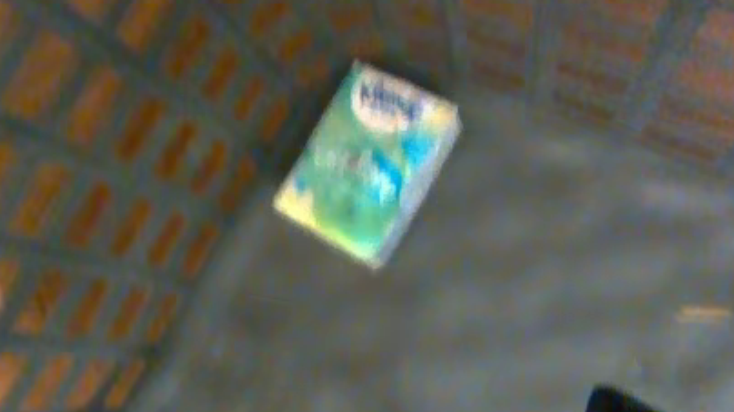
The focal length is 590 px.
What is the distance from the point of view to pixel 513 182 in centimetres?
27.2

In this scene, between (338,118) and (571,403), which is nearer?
(571,403)

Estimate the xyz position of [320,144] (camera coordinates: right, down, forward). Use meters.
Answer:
(-0.023, -0.029, 0.280)

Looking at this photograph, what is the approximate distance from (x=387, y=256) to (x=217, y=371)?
0.341 feet

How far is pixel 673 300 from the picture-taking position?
0.252 m

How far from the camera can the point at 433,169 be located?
27.5 centimetres

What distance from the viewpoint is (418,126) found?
270 mm

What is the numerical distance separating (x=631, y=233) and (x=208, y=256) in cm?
19.1

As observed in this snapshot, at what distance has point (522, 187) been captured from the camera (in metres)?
0.271

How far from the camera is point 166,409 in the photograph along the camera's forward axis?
0.951 ft

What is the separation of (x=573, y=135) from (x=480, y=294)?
3.18 inches

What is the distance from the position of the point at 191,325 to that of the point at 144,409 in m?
0.051

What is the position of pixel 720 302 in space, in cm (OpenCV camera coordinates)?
(13.7, 3.8, 24.7)

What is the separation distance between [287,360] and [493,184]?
0.410ft

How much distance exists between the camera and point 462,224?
27.2 cm

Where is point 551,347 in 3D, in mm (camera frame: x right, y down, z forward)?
(75, 59, 254)

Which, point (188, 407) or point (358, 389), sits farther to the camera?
point (188, 407)

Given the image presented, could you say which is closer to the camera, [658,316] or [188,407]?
[658,316]

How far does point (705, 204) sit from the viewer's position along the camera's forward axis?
0.832 feet

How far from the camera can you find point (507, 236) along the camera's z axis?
26.8 centimetres

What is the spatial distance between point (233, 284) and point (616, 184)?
0.181 metres
